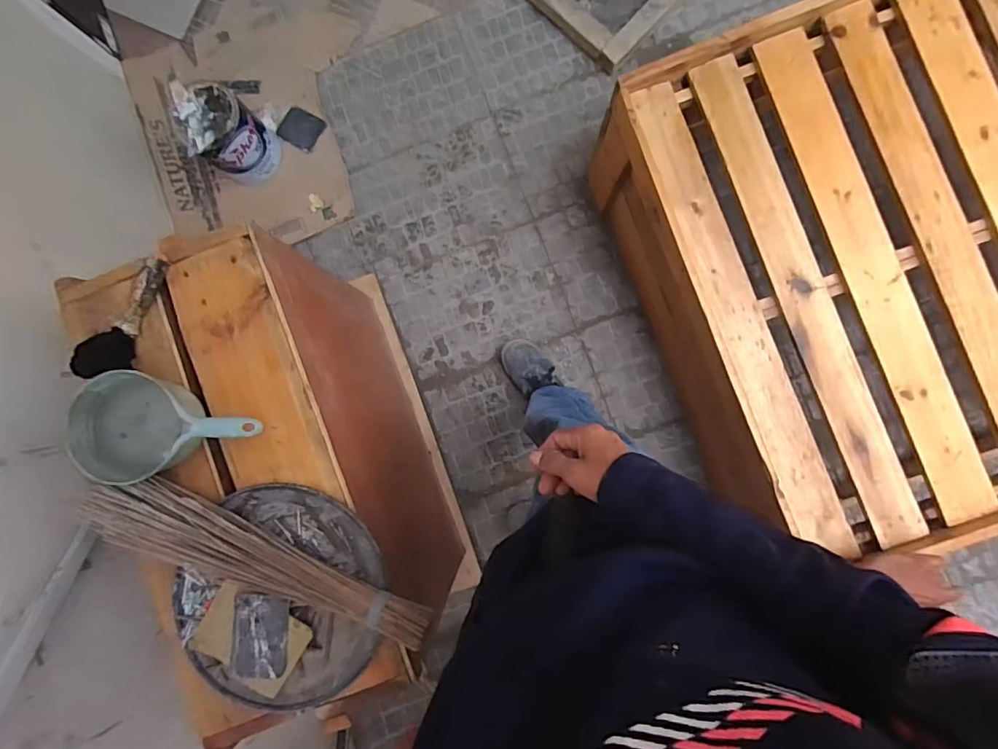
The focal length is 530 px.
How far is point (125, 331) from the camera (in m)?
0.713
